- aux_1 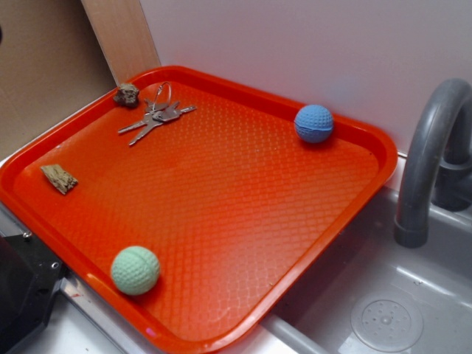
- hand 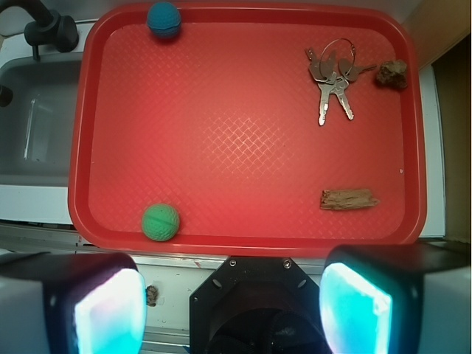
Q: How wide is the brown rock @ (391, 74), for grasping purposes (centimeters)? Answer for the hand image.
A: about 3.4 cm
